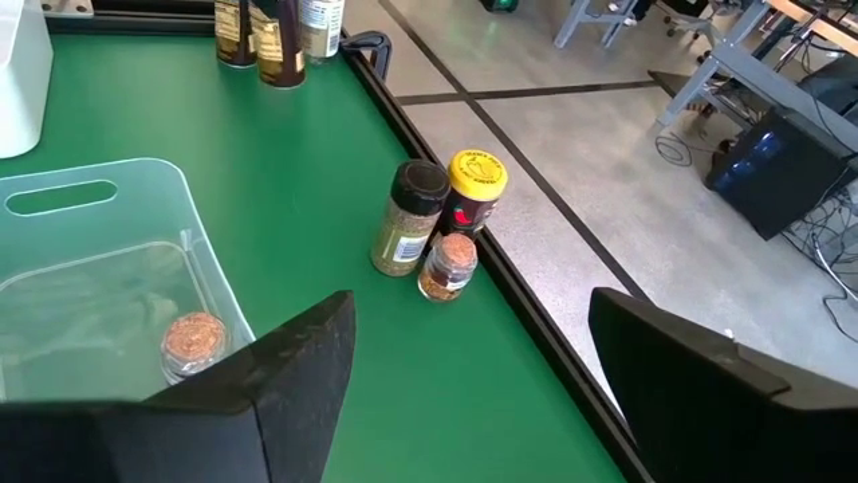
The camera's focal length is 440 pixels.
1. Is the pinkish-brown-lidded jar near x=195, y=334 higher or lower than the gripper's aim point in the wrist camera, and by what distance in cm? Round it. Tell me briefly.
Should be 9 centimeters down.
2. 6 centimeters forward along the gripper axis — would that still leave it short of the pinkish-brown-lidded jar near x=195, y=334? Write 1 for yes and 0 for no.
1
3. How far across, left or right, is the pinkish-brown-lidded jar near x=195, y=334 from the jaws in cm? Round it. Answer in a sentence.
It comes to 15 centimeters to the left.
